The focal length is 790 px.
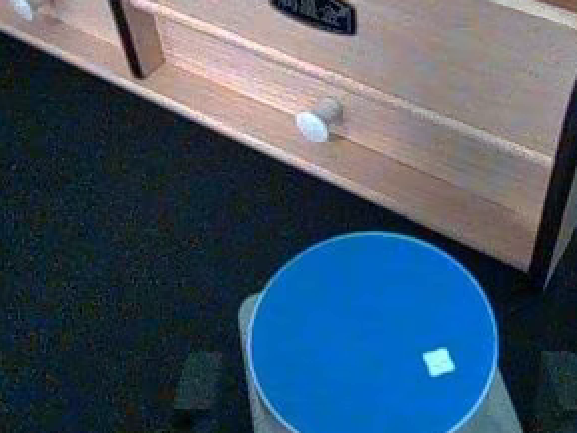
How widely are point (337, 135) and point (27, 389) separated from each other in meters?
0.124

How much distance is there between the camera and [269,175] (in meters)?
0.276

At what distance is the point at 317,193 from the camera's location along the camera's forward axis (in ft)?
0.884

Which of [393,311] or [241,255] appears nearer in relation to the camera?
[393,311]

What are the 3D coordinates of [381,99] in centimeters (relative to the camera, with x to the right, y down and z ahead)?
(2.8, -3.5, 23.3)

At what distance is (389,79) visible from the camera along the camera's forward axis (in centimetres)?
22.6

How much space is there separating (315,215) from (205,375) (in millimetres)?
102

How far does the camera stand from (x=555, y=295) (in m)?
0.237

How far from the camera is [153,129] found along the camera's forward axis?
29.5 centimetres

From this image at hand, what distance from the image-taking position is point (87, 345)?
9.60 inches

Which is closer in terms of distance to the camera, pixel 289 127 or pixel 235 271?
pixel 235 271

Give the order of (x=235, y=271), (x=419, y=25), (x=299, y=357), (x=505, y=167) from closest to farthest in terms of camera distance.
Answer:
1. (x=299, y=357)
2. (x=419, y=25)
3. (x=505, y=167)
4. (x=235, y=271)

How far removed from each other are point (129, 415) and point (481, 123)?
0.417ft

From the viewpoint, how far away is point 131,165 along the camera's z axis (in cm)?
28.6

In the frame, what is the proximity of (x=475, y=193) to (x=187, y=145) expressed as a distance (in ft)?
0.345

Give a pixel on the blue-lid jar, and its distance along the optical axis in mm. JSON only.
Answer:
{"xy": [371, 345], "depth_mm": 163}

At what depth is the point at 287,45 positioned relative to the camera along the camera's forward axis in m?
0.243

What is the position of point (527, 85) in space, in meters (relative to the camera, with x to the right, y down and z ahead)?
(0.061, -0.034, 0.196)
